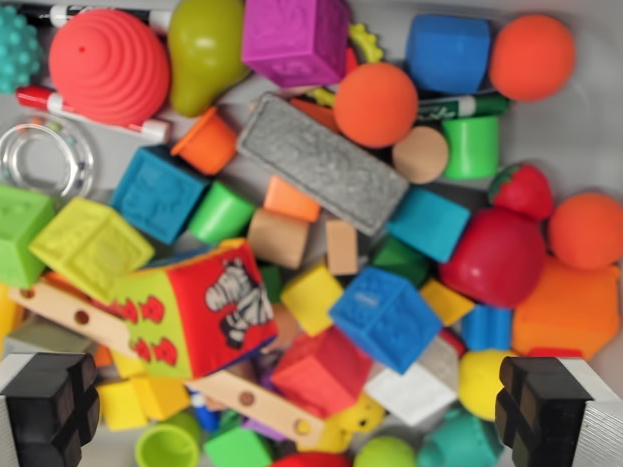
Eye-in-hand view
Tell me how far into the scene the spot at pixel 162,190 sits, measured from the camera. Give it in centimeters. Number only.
38.7

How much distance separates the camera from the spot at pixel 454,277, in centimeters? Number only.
39.3

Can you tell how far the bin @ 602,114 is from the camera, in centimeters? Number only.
41.6

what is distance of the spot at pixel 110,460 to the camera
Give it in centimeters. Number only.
49.6

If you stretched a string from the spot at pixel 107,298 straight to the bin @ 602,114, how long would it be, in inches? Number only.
16.7

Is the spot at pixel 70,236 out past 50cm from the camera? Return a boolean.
false

